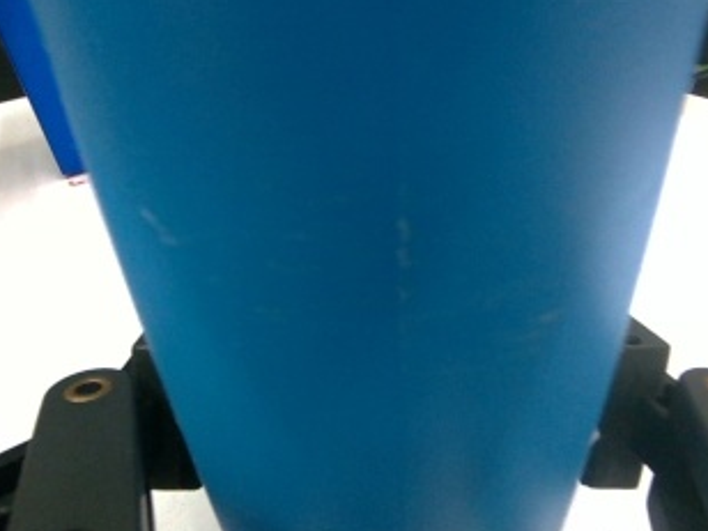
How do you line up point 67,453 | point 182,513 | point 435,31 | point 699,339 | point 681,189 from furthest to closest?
point 681,189, point 699,339, point 182,513, point 67,453, point 435,31

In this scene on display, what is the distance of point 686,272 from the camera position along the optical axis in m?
0.213

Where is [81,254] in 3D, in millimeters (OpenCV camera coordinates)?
(-138, -6, 245)

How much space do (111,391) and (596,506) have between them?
125mm

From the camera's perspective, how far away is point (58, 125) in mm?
298

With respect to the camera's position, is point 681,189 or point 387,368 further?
point 681,189

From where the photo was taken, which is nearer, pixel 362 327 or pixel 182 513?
pixel 362 327

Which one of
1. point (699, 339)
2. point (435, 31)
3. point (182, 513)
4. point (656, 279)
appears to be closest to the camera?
point (435, 31)

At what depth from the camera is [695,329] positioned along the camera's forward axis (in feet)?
0.616

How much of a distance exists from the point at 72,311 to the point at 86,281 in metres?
0.021

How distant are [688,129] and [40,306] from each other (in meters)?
0.379

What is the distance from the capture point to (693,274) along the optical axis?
211 mm

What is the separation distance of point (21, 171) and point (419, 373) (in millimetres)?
373

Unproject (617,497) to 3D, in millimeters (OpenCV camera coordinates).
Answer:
(69, 62, 135)

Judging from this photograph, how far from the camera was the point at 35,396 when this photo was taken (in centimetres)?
17.4

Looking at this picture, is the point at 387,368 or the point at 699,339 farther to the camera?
the point at 699,339

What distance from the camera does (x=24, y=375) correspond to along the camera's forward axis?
0.598 ft

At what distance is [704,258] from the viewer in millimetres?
220

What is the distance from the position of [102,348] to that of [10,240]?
118mm

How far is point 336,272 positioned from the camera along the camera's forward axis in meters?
0.040

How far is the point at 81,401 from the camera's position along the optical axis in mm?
68

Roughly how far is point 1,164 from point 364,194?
0.399m

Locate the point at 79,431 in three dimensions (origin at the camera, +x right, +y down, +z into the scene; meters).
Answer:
(-0.035, 0.021, 0.062)
